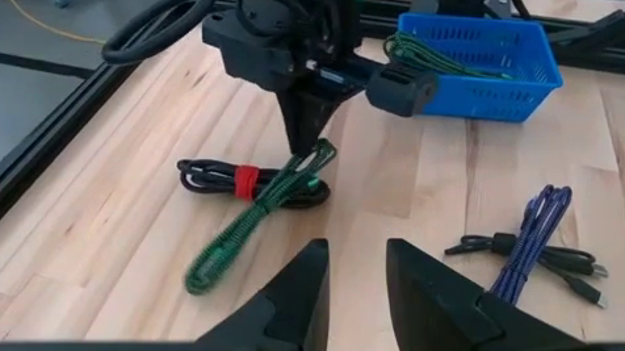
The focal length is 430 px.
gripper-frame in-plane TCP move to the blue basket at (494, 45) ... right 0.183 m / up 0.042 m
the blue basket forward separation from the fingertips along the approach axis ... 0.405 m
